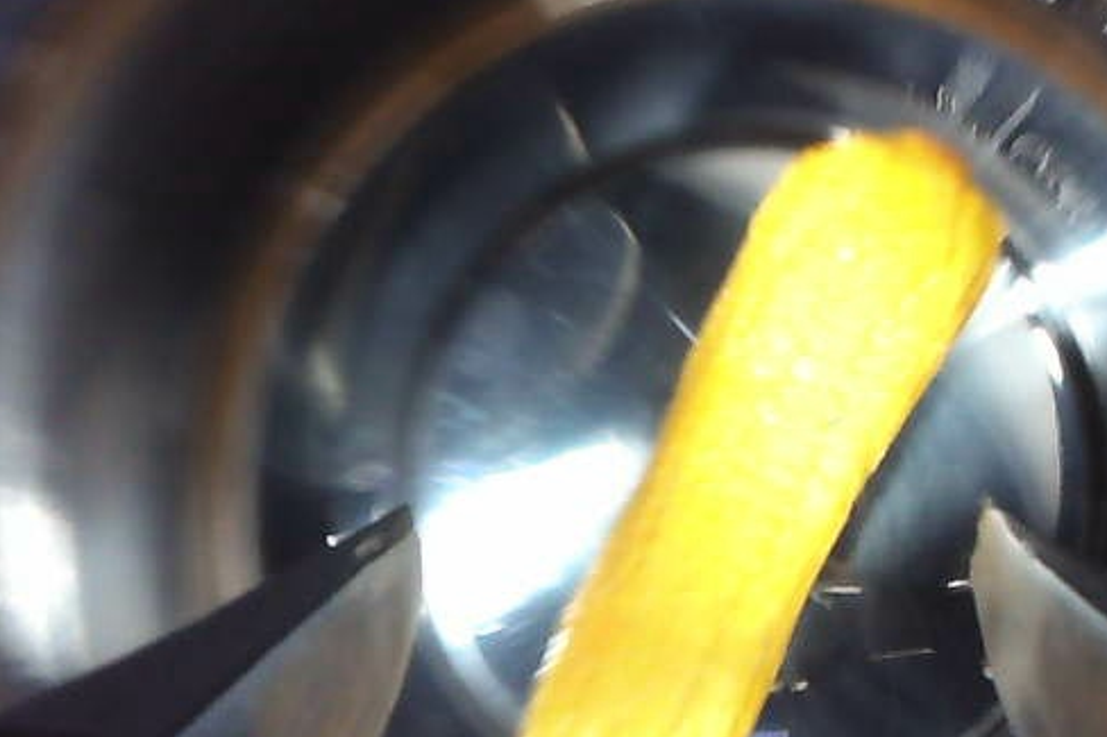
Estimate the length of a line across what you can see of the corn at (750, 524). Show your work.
Physical size ~ 2.9 cm
Edges: (648, 471), (825, 563)
Size in the image = sqrt((825 - 648)**2 + (563 - 471)**2) = 199 px
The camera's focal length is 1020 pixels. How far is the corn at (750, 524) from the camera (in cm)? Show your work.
Distance from the camera = focal length * physical size / size in the image = 1020 * 2.9 / 199 = 14.9 cm
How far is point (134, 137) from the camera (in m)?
0.155
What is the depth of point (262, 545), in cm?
18.6
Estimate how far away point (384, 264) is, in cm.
19.4
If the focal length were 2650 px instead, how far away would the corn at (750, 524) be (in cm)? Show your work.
Distance from the camera = focal length * physical size / size in the image = 2650 * 2.9 / 199 = 38.6 cm
